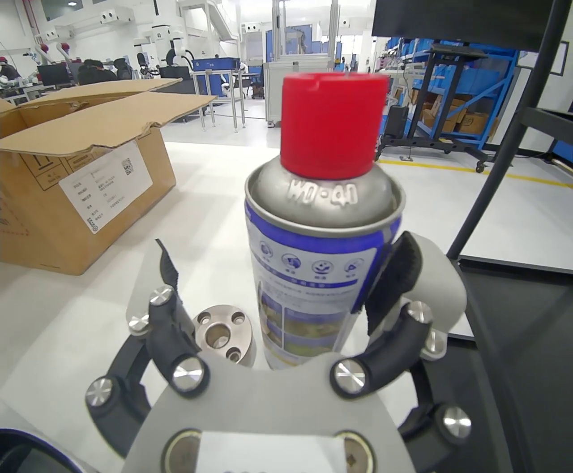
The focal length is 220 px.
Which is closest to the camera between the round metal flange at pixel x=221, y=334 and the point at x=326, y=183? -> It's the point at x=326, y=183.
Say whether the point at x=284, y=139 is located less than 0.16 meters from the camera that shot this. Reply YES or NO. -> YES
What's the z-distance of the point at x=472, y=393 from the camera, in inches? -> Close to 22.3 inches.
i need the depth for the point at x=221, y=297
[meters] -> Roughly 0.224 meters.
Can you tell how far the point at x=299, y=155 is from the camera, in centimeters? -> Roughly 7.1 centimeters from the viewpoint.
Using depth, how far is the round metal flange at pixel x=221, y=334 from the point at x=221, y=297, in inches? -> I'd say 2.0 inches.
